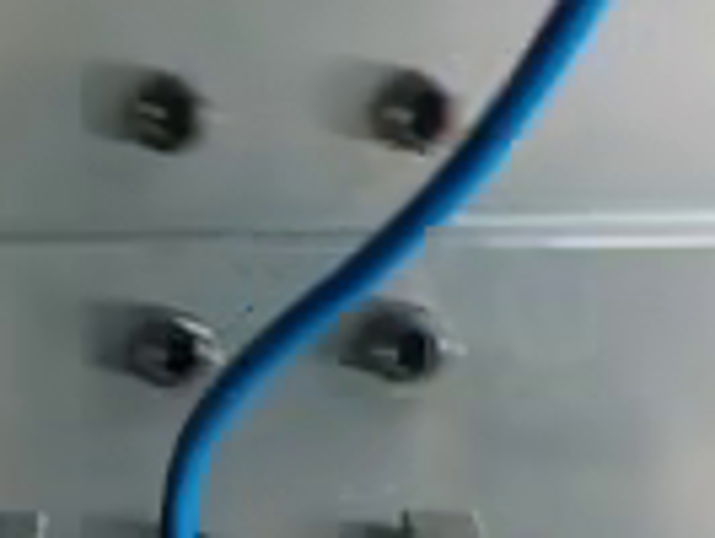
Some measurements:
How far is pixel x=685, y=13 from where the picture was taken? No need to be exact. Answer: roughly 0.20 m
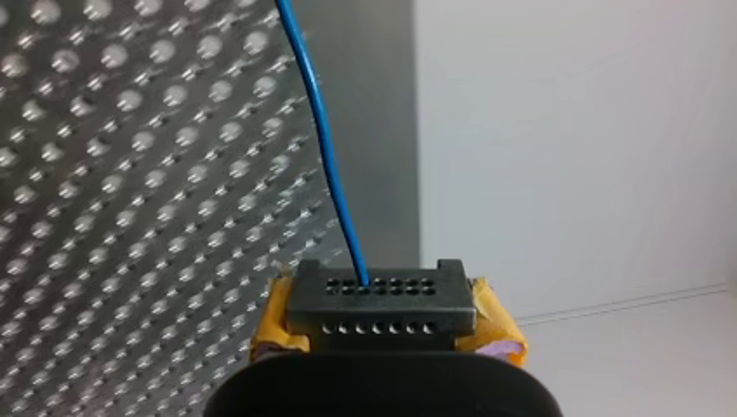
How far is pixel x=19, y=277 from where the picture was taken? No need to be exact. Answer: roughly 0.27 m
